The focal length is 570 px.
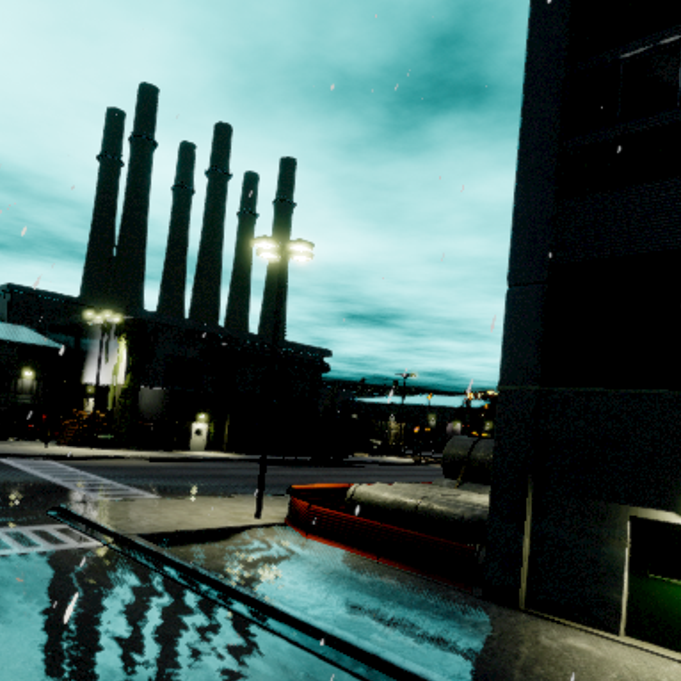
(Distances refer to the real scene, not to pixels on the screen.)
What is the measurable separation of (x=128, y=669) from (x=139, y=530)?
8373 mm

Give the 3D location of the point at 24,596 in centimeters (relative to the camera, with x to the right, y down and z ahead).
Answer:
(-627, 508, 1034)

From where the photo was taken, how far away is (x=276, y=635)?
9.91 m

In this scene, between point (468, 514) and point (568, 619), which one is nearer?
point (568, 619)

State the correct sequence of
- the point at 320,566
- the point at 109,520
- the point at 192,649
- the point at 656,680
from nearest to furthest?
1. the point at 192,649
2. the point at 656,680
3. the point at 320,566
4. the point at 109,520

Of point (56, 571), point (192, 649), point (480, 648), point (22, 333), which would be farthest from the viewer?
point (22, 333)

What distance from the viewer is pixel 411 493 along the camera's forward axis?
18.4m

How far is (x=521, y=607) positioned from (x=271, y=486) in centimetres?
1998

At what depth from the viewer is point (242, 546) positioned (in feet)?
54.6

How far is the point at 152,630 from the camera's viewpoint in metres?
9.49

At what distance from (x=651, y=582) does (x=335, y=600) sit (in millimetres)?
6666

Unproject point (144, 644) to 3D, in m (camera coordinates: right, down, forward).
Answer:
(-3.29, 5.13, 8.87)

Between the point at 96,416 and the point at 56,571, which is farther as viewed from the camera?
the point at 96,416

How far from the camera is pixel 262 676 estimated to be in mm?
8272

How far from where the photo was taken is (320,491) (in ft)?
73.5

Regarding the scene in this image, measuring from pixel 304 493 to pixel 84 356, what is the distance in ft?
110

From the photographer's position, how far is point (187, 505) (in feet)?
68.0

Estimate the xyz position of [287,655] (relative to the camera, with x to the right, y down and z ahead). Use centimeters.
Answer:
(-92, 538, 916)

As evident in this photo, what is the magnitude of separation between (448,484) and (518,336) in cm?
1018

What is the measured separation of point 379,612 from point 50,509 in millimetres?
12341

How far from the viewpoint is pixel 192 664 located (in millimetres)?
8387

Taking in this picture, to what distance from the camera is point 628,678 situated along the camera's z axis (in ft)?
31.9

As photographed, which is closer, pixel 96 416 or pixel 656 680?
pixel 656 680
